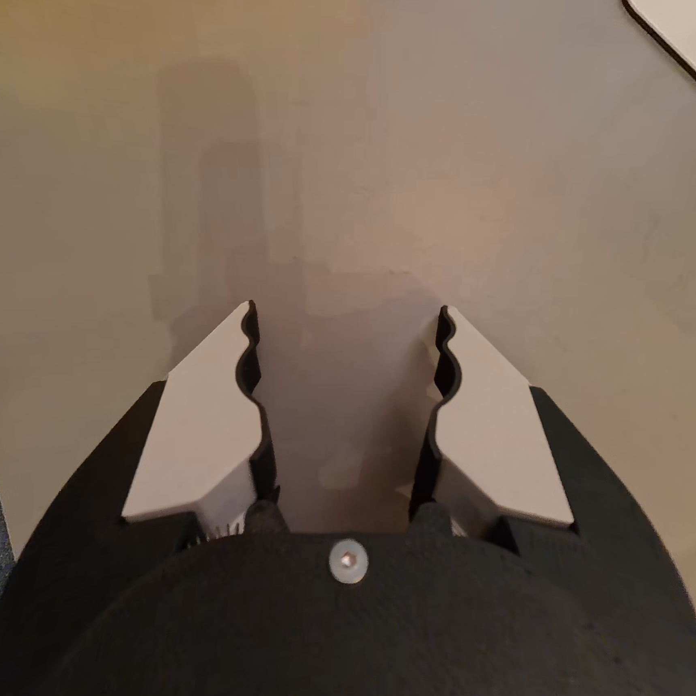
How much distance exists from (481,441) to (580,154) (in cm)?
18.9

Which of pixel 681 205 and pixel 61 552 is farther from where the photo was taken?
pixel 681 205

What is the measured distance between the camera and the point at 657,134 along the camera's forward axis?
7.06 inches

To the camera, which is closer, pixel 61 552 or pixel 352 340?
pixel 61 552

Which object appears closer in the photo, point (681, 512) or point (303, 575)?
point (303, 575)

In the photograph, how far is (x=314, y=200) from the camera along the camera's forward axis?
0.538 ft

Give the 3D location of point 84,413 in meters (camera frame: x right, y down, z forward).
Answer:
(-0.111, 0.027, 0.139)

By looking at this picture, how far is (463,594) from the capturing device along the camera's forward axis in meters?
0.048

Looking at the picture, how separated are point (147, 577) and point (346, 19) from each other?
0.894ft

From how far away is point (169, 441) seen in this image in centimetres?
7.3

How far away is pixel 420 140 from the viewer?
6.85 inches

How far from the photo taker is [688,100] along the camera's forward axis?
18.5cm

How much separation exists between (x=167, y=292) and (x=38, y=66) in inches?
6.24

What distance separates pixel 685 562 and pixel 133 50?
0.365 metres

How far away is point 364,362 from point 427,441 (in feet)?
0.245

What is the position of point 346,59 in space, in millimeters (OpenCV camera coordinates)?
(-1, -168, 184)

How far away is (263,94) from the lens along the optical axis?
177mm

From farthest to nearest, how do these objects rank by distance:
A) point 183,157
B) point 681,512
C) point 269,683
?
point 183,157
point 681,512
point 269,683

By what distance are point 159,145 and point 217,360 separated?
14.5cm

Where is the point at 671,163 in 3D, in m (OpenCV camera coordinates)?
(0.176, -0.102, 0.175)

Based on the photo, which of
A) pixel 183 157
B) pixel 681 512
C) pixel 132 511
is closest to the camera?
pixel 132 511

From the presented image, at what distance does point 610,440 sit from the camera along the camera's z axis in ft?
0.474

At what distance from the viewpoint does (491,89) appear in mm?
183
